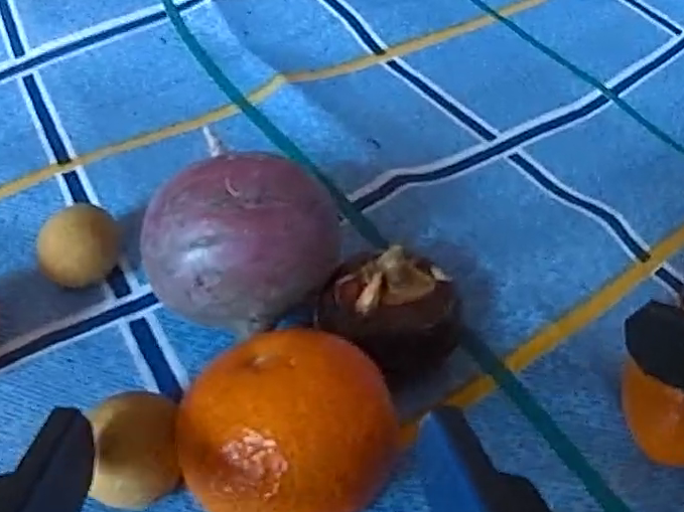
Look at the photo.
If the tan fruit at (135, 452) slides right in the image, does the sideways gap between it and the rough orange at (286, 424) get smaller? Yes
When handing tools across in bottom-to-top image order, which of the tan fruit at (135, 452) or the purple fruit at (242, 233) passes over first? The tan fruit
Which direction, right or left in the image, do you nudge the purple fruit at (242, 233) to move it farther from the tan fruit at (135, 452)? Right
